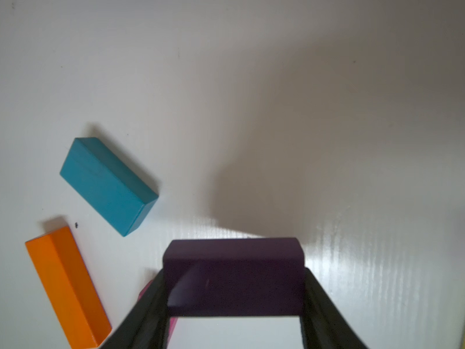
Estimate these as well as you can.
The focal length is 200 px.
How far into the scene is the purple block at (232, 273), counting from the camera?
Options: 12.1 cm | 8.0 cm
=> 8.0 cm
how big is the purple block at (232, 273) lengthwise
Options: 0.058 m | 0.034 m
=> 0.058 m
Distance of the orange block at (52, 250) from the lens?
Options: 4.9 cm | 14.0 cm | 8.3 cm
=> 14.0 cm
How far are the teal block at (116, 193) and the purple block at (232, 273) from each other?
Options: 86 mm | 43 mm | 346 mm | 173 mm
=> 86 mm
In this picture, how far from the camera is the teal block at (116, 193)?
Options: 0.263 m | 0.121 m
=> 0.121 m
